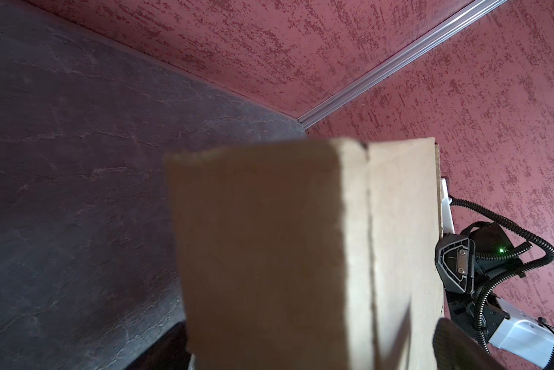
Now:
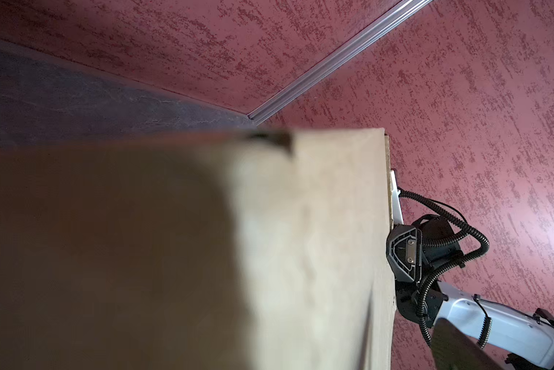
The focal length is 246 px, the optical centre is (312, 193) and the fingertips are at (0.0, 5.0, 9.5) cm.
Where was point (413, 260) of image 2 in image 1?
[465, 271]
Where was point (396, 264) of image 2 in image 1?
[446, 273]
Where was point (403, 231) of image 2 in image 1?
[453, 240]
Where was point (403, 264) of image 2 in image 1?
[453, 273]
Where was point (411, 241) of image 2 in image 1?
[463, 251]
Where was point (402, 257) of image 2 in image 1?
[452, 267]
